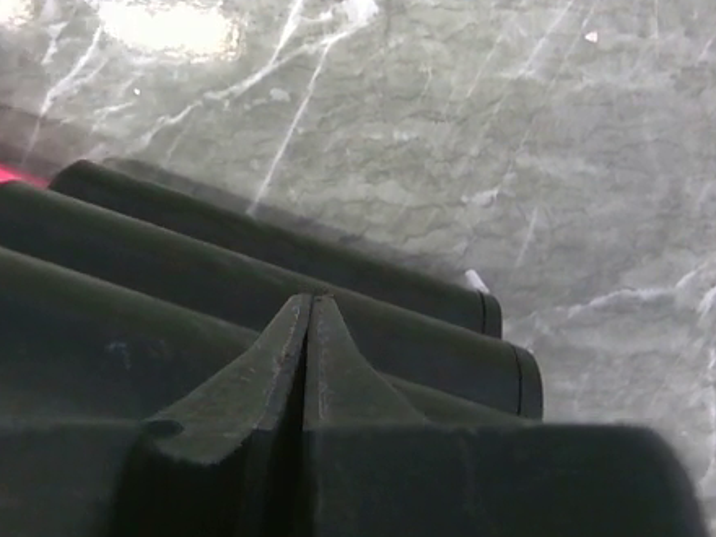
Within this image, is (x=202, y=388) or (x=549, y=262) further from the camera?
(x=549, y=262)

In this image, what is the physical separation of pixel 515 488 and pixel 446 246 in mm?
278

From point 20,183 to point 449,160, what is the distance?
18.1cm

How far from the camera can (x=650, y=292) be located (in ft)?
1.034

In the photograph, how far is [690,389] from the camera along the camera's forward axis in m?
0.330

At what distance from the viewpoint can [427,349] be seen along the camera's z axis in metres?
0.197

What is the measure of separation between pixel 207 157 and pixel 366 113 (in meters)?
0.077

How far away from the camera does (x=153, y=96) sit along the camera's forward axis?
0.940 ft

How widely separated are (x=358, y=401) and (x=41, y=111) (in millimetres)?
266

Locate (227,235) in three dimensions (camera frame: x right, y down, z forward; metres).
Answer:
(-0.052, -0.013, 0.251)

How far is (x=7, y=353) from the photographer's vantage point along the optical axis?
131mm

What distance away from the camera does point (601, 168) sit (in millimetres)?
298

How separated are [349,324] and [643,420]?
21.3cm

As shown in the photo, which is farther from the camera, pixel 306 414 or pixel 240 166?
pixel 240 166

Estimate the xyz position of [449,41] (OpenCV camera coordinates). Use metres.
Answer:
(0.041, -0.101, 0.281)

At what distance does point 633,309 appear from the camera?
31.7cm

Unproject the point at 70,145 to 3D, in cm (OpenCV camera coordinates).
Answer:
(-13.5, -5.8, 29.2)

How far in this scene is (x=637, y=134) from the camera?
0.962 feet

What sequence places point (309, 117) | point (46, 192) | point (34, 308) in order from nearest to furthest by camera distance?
point (34, 308) < point (46, 192) < point (309, 117)

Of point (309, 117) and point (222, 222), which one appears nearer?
point (222, 222)

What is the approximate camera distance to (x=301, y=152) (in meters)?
0.294

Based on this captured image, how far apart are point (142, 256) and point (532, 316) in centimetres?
19.9

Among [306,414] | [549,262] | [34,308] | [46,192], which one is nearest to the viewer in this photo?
[306,414]
